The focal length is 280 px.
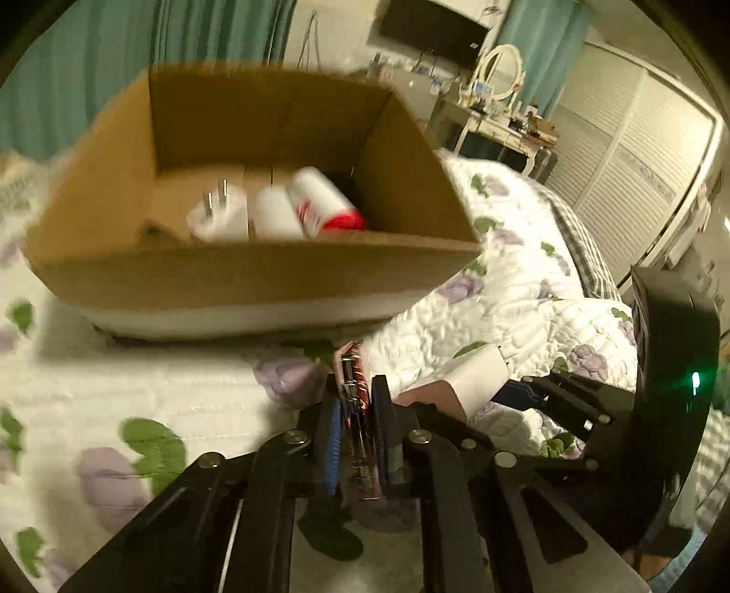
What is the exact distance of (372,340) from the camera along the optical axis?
213 mm

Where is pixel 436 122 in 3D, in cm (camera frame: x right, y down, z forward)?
(59.2, -137.3, 162.4)

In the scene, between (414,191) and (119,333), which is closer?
(119,333)

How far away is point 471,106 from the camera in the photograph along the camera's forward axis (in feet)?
4.496

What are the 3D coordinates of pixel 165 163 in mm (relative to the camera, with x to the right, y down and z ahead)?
(-184, -145, 198)

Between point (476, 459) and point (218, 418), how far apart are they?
113mm

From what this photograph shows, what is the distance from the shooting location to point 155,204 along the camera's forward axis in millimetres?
191

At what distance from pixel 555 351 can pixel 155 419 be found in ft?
1.008

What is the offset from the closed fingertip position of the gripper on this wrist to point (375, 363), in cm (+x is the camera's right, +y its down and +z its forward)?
(1.5, 0.2, 7.1)

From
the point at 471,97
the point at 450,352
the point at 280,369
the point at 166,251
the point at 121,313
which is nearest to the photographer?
the point at 166,251

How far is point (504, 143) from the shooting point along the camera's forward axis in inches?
57.94

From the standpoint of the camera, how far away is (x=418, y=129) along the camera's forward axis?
17.3 cm

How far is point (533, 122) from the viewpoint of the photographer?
148.3cm

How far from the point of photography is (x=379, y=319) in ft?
0.666

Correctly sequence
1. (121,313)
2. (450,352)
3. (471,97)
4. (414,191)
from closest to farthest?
(121,313) < (414,191) < (450,352) < (471,97)

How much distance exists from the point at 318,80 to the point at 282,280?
192 mm

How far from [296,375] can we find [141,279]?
0.098 meters

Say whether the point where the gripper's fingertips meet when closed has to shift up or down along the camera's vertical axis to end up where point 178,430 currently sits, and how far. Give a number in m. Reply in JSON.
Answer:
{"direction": "down", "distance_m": 0.021}

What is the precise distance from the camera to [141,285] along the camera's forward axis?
9.0cm

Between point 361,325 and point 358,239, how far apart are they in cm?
10.9

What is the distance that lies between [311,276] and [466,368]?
0.094 metres

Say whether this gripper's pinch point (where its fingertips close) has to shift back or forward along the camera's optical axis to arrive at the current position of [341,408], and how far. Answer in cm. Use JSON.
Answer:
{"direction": "back", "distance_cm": 3.0}

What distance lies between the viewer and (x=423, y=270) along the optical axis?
0.455 ft

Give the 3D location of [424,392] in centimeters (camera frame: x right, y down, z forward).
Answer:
(3.8, 4.3, 14.4)

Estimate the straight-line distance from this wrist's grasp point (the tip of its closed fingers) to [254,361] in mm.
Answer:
61

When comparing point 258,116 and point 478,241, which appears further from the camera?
point 258,116
